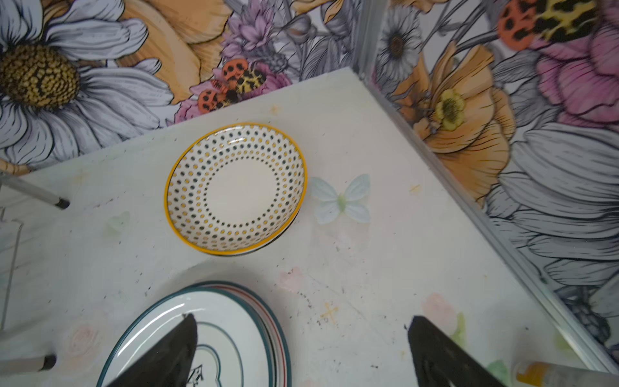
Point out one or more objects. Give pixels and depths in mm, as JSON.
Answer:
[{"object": "orange-tipped tube", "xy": [549, 373], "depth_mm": 220}]

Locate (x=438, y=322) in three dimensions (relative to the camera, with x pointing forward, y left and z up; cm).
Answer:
(27.8, -17.3, -14.1)

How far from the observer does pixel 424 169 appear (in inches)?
14.81

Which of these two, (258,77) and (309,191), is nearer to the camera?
(309,191)

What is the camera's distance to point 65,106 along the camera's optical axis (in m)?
0.358

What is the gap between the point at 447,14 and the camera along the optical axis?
1.076ft

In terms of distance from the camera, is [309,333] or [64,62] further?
[64,62]

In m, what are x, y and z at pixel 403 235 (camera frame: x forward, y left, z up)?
(0.328, -0.152, -0.044)

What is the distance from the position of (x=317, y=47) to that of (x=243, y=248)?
0.429 m

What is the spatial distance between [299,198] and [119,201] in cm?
32.0

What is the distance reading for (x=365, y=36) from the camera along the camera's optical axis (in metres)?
0.474

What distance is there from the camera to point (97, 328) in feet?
0.952

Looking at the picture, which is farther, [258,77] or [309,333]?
[258,77]

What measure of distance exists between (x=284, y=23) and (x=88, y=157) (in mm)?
441

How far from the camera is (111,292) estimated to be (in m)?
0.309

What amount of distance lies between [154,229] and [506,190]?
1.842ft

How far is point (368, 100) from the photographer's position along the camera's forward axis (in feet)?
1.485

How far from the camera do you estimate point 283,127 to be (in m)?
0.428
